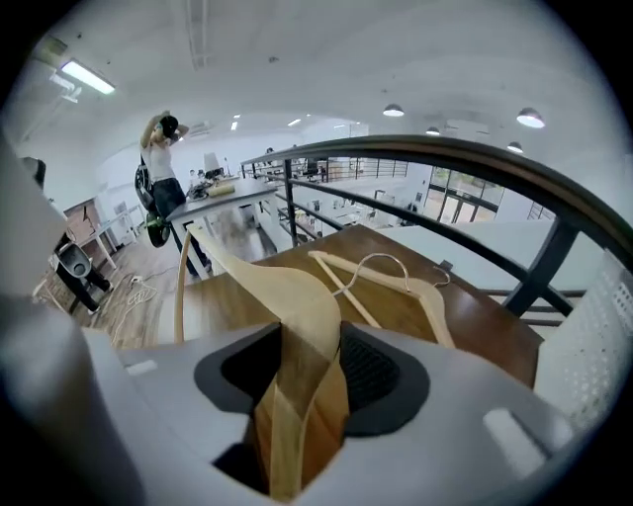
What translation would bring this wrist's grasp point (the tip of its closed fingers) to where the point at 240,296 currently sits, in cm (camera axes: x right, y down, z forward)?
(-13.0, 3.8, 15.8)

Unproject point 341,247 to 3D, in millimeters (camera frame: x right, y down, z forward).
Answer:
(78, -5, 389)

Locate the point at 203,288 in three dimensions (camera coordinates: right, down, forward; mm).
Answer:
(-247, 88, 292)

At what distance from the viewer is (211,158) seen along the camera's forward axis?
3.933 feet

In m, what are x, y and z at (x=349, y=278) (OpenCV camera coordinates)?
(0.075, 0.057, 0.292)

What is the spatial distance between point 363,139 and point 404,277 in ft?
1.532

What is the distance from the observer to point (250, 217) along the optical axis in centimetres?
263.0

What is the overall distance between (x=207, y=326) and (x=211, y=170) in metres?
1.615

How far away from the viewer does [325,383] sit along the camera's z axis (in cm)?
14.9

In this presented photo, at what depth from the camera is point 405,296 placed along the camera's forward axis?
0.789 ft

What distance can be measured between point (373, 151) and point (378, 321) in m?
0.498

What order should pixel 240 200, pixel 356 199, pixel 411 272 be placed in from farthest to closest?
pixel 240 200 → pixel 356 199 → pixel 411 272

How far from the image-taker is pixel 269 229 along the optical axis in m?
1.932

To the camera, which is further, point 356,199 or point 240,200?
point 240,200

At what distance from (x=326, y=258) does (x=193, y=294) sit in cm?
31.6

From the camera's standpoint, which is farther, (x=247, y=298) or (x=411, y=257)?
(x=411, y=257)

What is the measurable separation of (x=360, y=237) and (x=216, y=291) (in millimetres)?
395

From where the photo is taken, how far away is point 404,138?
1.070ft

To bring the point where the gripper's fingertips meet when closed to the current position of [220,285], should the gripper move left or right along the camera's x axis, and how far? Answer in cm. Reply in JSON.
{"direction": "left", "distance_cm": 19.5}

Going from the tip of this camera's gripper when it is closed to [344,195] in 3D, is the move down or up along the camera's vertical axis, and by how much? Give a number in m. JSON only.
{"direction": "up", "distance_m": 0.306}

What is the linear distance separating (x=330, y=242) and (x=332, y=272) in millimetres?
127

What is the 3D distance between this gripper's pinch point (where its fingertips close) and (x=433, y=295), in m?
0.260

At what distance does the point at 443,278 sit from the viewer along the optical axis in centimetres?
26.6

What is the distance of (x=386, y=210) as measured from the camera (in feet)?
1.650

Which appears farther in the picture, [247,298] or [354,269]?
[354,269]

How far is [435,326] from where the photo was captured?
0.180 metres

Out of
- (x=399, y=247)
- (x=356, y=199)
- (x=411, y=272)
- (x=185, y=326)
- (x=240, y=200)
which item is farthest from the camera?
(x=240, y=200)
